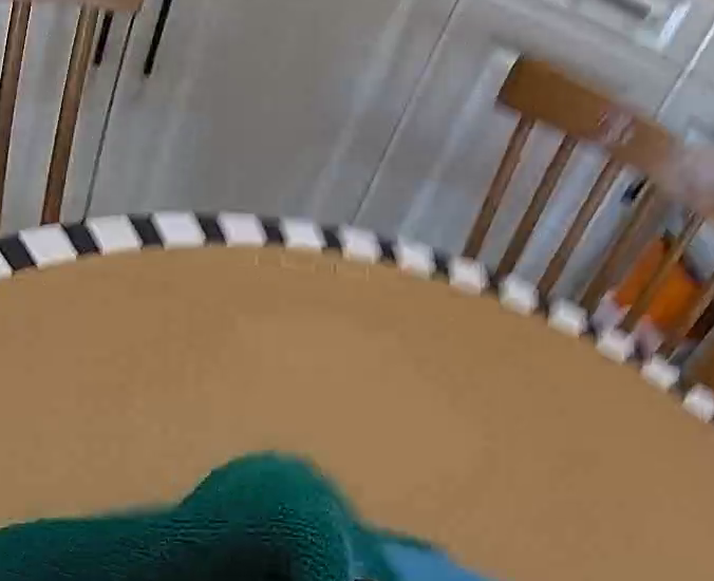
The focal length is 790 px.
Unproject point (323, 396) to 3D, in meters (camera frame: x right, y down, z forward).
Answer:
(-0.018, 0.059, 0.439)

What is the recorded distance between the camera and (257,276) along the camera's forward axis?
19.68 inches

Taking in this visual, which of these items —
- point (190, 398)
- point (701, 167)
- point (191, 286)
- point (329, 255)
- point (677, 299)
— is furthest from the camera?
point (677, 299)

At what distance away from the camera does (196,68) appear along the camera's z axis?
1.070 m

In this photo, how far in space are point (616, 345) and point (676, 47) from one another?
81.0 centimetres

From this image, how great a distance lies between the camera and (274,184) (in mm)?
1227

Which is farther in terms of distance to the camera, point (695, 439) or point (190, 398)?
point (695, 439)

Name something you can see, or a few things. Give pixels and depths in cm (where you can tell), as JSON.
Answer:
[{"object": "sweater", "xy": [144, 580]}, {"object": "round table", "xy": [206, 392], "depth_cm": 40.7}]

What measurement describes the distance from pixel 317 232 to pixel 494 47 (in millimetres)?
713

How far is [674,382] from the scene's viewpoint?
612 mm

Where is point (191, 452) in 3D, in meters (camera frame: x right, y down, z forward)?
(-0.080, 0.078, 0.373)

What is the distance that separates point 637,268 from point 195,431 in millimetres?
1112

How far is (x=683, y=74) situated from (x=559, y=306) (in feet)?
2.729

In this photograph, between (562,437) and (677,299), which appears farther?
(677,299)

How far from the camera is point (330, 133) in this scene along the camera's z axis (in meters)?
1.191

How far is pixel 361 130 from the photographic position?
1200 millimetres

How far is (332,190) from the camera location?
4.134 ft

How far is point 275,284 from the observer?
1.637 feet
